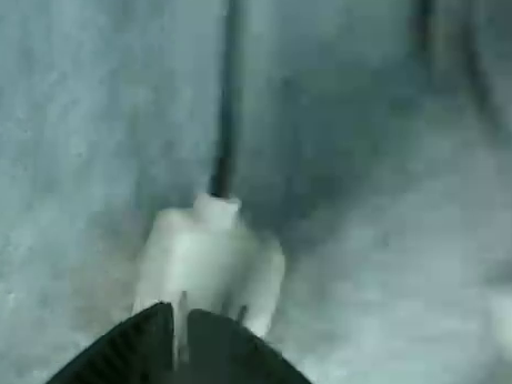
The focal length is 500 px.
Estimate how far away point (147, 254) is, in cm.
10.8
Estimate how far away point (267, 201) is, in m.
0.107
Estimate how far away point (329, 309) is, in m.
0.117
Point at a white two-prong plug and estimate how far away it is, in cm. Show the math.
Position in the image: (209, 254)
Opposite edges: (144, 247), (284, 274)
Span in pixels = sqrt((284 - 144)^2 + (274 - 247)^2) = 143 px
True span: about 3.2 cm
Depth = focal length * true span / span in pixels = 500 * 3.2 / 143 = 11.2 cm
